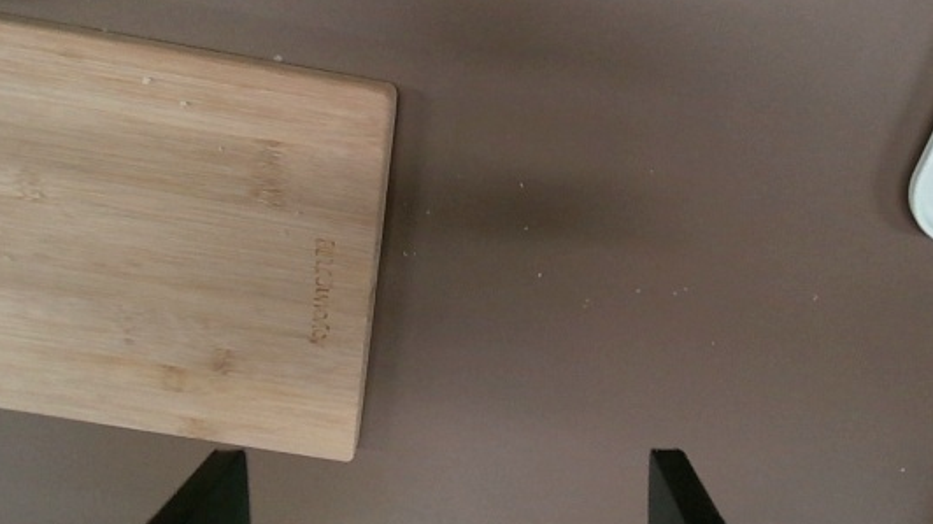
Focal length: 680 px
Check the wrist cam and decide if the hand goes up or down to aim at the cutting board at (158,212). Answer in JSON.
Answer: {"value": "up"}
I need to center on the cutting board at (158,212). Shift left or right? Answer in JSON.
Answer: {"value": "left"}
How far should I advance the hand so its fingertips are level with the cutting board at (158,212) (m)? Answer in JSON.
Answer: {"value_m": 0.190}
